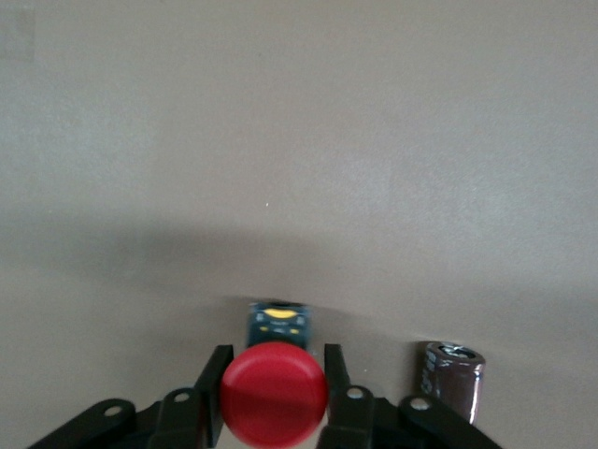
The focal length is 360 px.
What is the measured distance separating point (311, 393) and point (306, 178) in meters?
0.114

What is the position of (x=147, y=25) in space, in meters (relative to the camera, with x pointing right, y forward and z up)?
(-0.086, 0.200, 0.113)

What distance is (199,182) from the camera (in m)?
0.203

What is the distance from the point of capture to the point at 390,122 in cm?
20.1

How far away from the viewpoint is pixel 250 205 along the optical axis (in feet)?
0.666

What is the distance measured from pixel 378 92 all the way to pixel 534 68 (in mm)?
88

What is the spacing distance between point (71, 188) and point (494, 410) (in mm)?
272

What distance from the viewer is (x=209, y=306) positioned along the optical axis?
0.671 ft

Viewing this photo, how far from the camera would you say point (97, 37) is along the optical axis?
7.90 inches

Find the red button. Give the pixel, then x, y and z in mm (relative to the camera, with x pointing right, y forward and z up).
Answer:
(275, 392), at (-10, 129, -59)

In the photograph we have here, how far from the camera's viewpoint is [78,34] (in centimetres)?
20.1

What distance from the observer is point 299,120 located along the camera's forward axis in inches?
7.93

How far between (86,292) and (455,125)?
22.8 cm

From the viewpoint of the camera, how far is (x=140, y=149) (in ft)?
0.664

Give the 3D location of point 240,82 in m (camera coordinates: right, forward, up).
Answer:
(-0.034, 0.201, 0.081)
